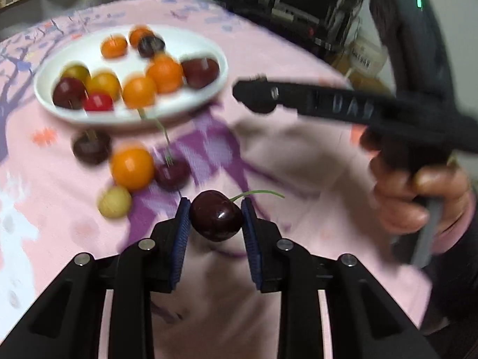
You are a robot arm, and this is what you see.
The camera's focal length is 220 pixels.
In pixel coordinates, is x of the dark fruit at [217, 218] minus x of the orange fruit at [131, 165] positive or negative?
Positive.
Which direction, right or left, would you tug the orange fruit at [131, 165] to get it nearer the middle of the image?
Right.
